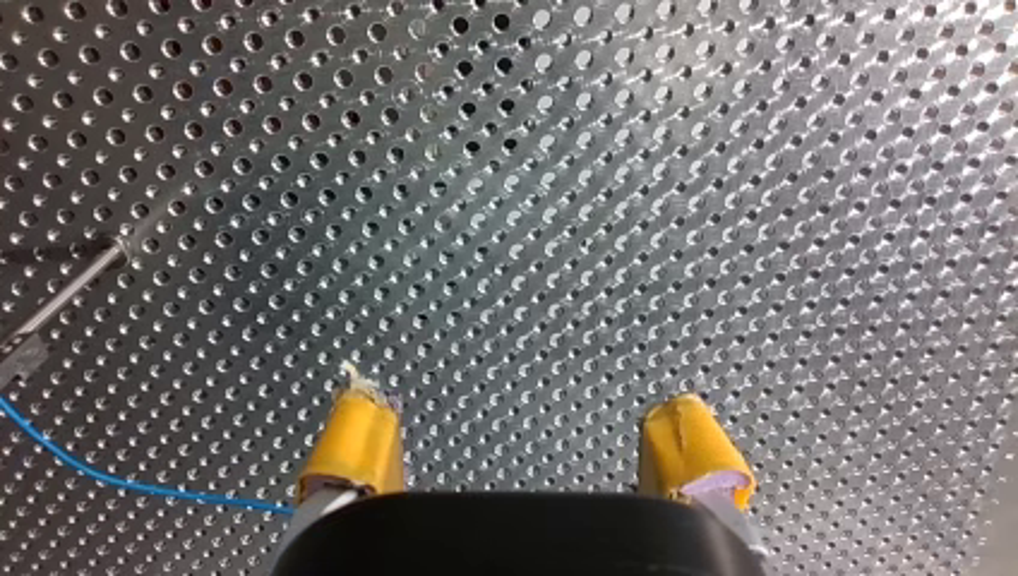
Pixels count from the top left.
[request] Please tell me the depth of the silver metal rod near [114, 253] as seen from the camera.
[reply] 0.387 m
